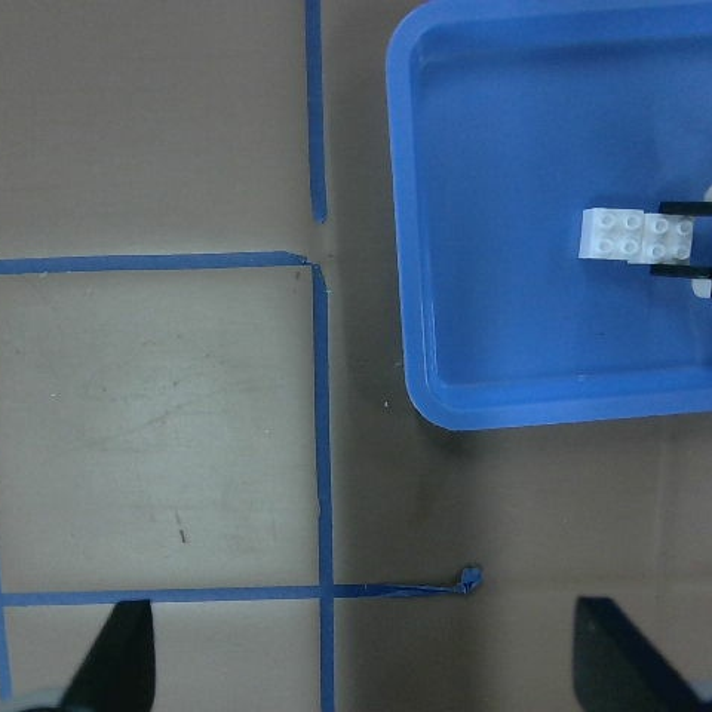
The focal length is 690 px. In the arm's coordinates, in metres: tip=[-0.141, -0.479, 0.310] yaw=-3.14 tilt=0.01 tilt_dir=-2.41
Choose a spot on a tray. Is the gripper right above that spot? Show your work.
Tray: at (533, 117)
Where the gripper would land: (331, 392)
Offset right in the picture ≈ 0.135 m
Offset up in the picture ≈ 0.181 m
Picture right, in the arm's axes = (cos(yaw), sin(yaw)) = (cos(-3.14), sin(-3.14)) = (-1.000, -0.002)
Picture up, in the arm's axes = (-sin(yaw), cos(yaw)) = (0.002, -1.000)
Move = offset right · picture right + offset up · picture up = 0.135 · (-1.000, -0.002) + 0.181 · (0.002, -1.000) = (-0.135, -0.181) m
Goal = tip + move = (-0.141, -0.479) + (-0.135, -0.181) = (-0.276, -0.660) m
Distance to move = √((-0.135)² + (-0.181)²) = 0.226 m
Lined up (within 0.02 m)? 0.226 ≥ 0.02, so no
